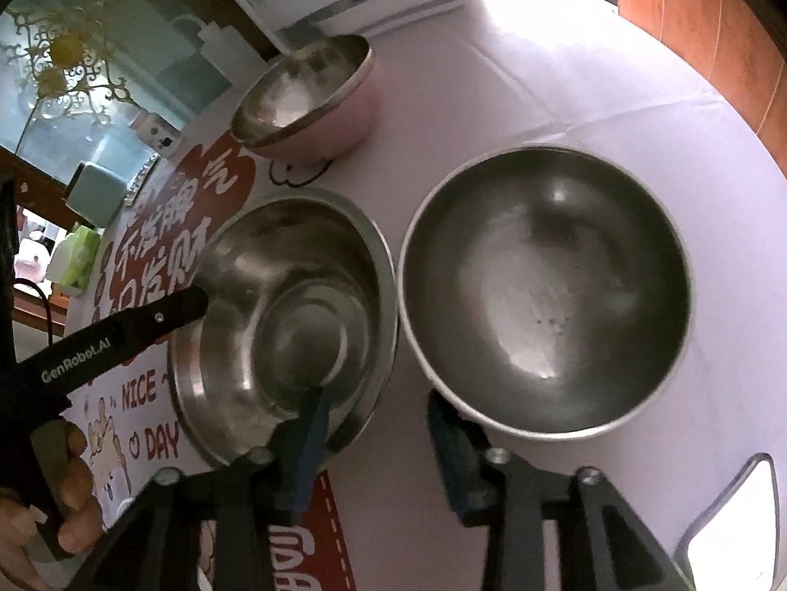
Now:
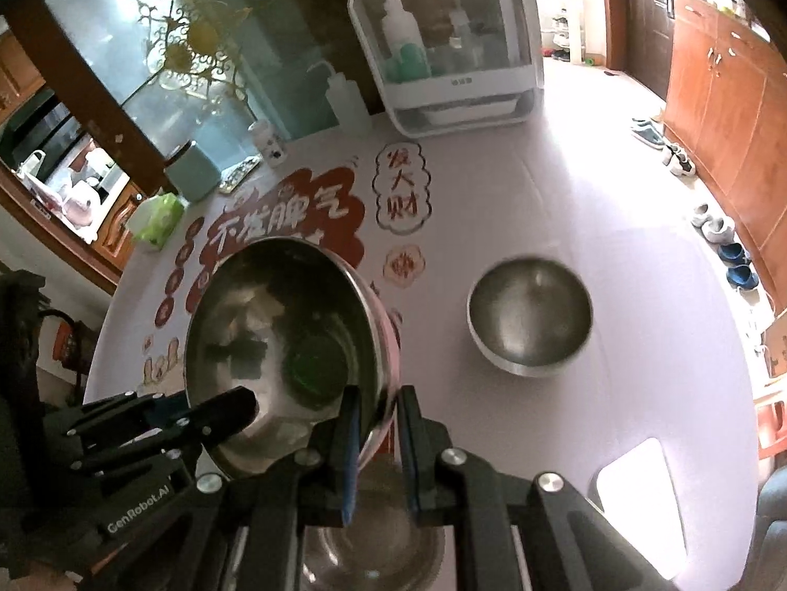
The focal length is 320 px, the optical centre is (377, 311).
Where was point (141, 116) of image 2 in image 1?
[37, 156]
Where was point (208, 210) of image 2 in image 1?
[116, 231]
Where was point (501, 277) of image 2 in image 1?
[475, 212]
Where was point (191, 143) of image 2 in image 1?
[85, 164]
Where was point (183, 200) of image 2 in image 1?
[98, 228]
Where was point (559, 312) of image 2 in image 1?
[613, 264]
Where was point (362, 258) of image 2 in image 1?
hidden
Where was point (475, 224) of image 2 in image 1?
[414, 138]
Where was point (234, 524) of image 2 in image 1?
on the gripper
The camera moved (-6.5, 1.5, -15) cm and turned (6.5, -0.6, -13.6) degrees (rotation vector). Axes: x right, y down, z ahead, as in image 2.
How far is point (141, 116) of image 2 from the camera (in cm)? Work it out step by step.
In image 1: (37, 156)
Lens distortion: too large to triangulate
Depth ≈ 53.1 cm
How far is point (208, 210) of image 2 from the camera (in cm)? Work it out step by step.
In image 1: (116, 231)
Lens distortion: too large to triangulate
Depth ≈ 60.3 cm
